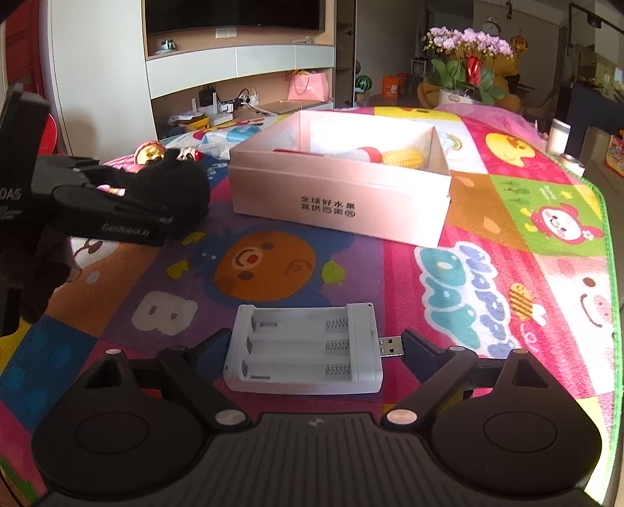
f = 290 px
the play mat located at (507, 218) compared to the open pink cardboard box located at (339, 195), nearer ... open pink cardboard box
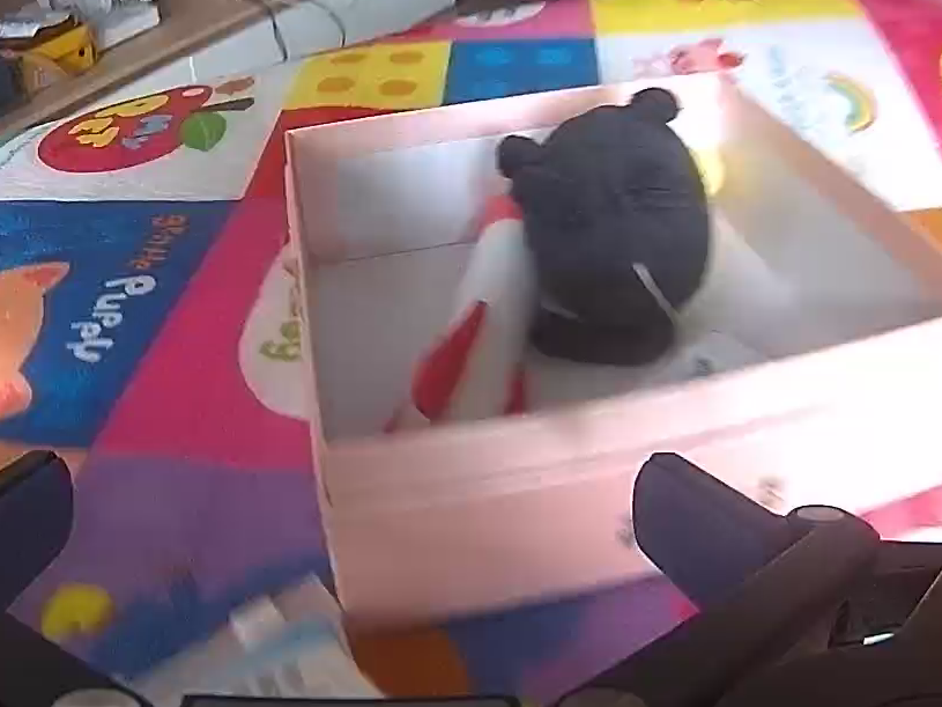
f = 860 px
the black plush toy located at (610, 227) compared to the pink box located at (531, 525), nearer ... pink box
